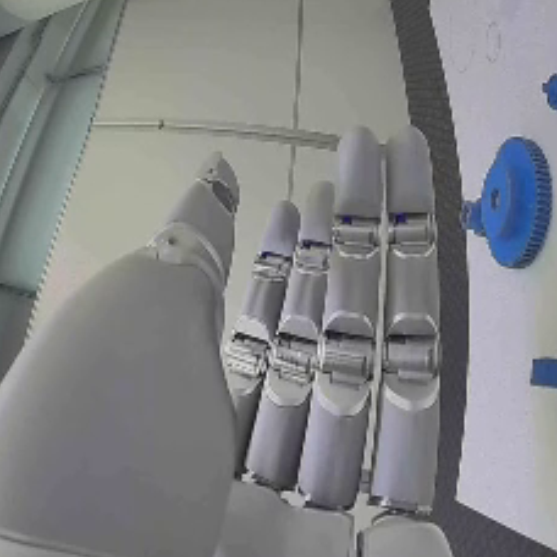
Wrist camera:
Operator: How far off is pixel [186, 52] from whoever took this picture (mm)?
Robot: Looks like 1145 millimetres.
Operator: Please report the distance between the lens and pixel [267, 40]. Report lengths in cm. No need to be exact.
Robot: Somewhere near 114 centimetres.
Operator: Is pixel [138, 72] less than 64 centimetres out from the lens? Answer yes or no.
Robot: No
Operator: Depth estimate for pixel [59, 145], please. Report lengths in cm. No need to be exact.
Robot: It's about 147 centimetres away.
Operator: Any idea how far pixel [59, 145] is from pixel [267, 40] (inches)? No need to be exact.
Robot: 47 inches
